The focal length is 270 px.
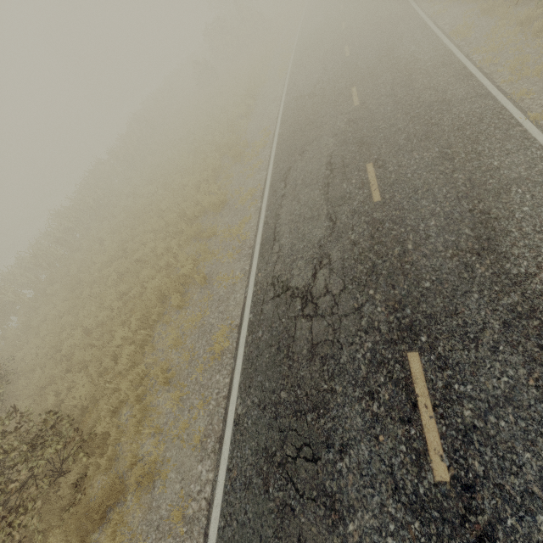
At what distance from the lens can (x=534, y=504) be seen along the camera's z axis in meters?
3.19

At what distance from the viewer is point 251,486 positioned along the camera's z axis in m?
4.67

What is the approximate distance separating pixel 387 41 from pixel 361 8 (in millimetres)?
8041

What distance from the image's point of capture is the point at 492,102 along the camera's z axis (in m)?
7.55

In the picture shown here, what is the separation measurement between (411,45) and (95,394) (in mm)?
17768

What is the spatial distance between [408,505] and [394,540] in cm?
44

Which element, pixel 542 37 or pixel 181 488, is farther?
pixel 542 37

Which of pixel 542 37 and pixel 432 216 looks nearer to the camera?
pixel 432 216

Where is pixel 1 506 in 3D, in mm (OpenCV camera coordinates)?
(-5361, 4671, 5387)

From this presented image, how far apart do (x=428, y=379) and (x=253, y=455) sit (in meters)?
3.33

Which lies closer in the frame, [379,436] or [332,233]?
[379,436]

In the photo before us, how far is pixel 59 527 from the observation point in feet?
20.6

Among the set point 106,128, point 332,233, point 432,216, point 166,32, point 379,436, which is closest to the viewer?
point 379,436

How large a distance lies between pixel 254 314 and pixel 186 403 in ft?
8.67

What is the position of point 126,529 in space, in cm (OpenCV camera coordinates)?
(-288, 512, 540)

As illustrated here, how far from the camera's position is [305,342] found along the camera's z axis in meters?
5.75

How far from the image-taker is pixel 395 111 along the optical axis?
30.2 feet

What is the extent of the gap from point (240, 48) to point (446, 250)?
31.6 meters

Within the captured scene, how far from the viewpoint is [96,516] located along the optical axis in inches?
210

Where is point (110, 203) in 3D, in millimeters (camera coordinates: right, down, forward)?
(-10558, -4485, 17828)

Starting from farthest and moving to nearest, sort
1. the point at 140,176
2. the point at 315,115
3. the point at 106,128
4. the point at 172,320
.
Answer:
the point at 106,128 > the point at 140,176 > the point at 315,115 > the point at 172,320

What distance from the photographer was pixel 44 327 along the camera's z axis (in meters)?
11.4
